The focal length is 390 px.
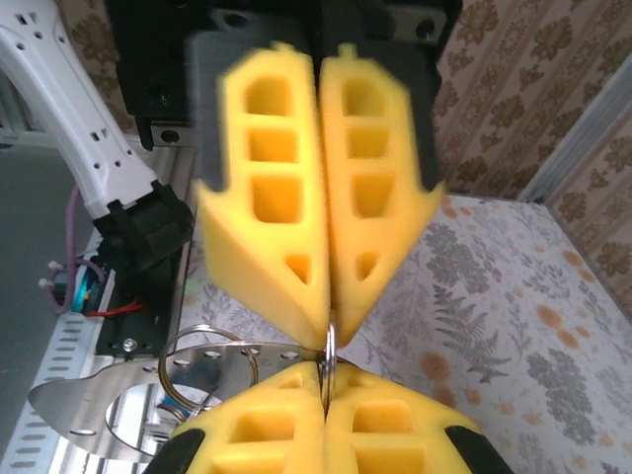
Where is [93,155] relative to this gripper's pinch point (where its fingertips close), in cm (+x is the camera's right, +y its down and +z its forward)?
(-20.8, -11.0, 25.8)

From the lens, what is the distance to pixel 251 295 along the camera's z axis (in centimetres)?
8.6

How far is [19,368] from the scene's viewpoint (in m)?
0.390

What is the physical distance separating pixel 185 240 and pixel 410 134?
36.9 cm

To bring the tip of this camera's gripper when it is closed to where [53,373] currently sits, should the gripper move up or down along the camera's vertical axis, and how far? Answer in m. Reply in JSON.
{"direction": "down", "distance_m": 0.106}

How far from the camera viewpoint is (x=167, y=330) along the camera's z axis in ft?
1.462

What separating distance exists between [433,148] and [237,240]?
5.0cm

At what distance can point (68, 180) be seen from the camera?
577 millimetres

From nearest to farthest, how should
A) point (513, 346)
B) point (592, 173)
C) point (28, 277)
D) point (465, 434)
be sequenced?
point (465, 434)
point (28, 277)
point (513, 346)
point (592, 173)

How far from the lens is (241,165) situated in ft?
0.256

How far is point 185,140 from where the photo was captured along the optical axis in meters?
0.140

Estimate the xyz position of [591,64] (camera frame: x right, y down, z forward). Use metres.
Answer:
(0.480, -0.303, 0.672)

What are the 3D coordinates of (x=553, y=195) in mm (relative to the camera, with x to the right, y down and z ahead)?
(524, -93, 854)

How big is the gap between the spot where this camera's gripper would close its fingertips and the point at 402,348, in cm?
44.1

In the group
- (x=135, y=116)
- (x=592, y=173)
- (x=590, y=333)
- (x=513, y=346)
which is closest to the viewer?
(x=135, y=116)

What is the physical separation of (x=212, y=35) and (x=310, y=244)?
0.053 meters

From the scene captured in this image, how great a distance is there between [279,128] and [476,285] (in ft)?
1.968

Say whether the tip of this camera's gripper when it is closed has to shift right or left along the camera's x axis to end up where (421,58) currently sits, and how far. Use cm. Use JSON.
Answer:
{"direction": "right", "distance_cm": 2.5}

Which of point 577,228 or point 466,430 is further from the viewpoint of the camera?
point 577,228

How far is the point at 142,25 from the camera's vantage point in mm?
97

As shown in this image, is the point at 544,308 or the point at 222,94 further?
the point at 544,308

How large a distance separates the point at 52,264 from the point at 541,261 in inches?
29.91

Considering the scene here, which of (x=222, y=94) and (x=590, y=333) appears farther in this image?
(x=590, y=333)

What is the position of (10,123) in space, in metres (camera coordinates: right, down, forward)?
(-0.498, -0.182, 0.616)

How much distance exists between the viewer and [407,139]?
89 mm

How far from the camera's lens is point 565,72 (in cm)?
67.8

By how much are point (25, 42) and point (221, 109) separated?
0.355 m
